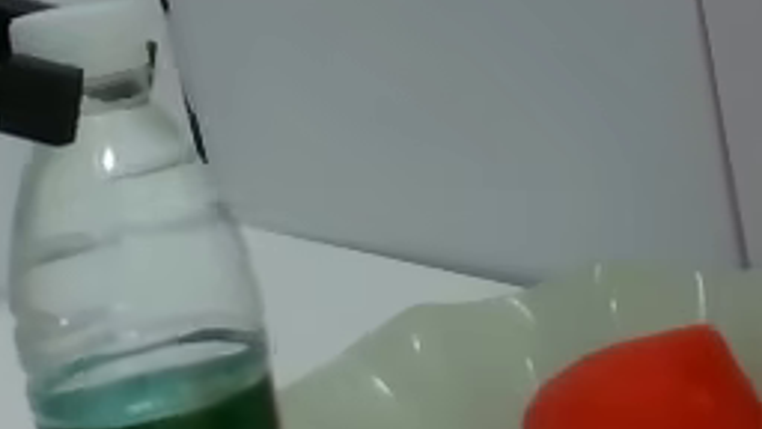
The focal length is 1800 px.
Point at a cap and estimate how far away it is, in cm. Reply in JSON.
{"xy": [105, 40], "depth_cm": 45.6}
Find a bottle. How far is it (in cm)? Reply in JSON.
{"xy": [132, 278], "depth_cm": 45.2}
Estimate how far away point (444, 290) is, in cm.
83.2
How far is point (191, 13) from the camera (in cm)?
98.9
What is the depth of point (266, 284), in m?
0.905
